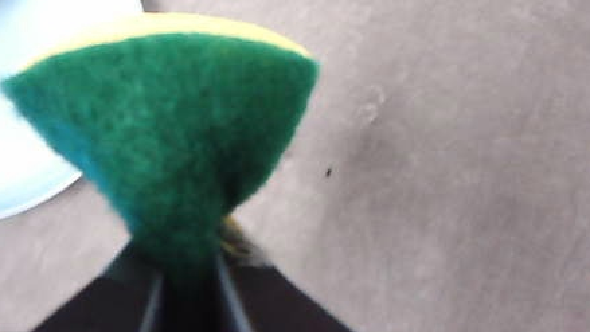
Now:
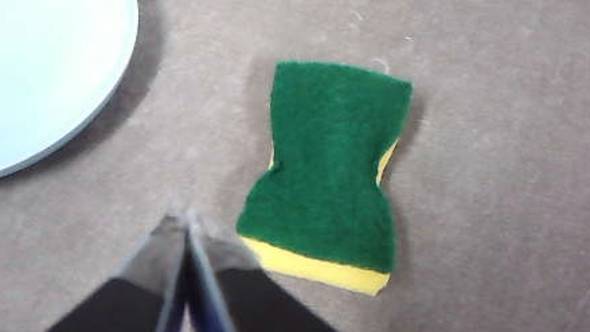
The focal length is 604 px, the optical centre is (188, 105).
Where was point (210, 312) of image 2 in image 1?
on the gripper
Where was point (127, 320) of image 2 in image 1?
on the gripper
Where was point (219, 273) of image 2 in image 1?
on the gripper
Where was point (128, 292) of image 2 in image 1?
on the gripper
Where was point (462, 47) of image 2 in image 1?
[454, 78]
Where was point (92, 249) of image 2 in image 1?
hidden
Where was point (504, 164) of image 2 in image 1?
[480, 201]
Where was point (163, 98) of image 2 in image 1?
hidden
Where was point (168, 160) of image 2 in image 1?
hidden
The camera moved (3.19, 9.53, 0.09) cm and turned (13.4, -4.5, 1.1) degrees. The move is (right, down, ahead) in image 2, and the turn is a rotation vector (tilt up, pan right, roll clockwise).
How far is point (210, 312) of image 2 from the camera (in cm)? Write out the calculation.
Same point in image 1: it moves with the camera, so can't triangulate
Depth by eye ~ 9.4 cm
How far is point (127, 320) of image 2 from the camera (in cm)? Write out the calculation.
Same point in image 1: it moves with the camera, so can't triangulate
Depth by eye ~ 8.4 cm
